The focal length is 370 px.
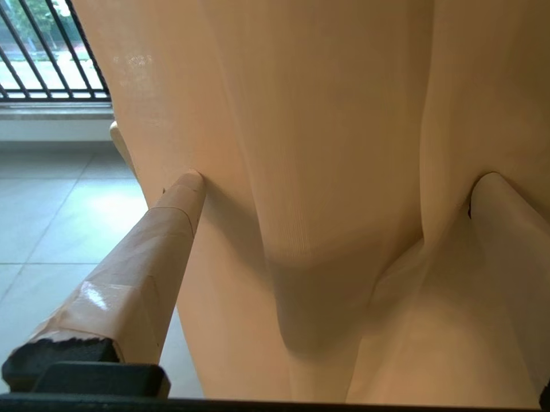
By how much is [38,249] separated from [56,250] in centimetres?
9.4

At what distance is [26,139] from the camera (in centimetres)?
242.2

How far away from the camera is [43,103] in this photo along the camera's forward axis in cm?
232.4

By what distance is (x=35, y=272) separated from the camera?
6.029 feet

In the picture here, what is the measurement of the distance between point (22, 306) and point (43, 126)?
1.157m

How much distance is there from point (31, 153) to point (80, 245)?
93.1 cm

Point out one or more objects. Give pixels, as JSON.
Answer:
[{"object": "curtains", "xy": [313, 142]}]

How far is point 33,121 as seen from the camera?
2.316 m

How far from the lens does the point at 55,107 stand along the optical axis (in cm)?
229.9

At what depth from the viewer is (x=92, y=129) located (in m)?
2.353

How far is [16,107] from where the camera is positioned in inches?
90.62

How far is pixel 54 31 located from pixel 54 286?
1334mm

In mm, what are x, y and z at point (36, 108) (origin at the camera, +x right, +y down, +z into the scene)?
(-1402, -578, 2293)

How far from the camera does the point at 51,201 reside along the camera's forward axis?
84.90 inches

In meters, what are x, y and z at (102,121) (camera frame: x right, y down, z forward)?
(-1.024, -0.508, 2.293)
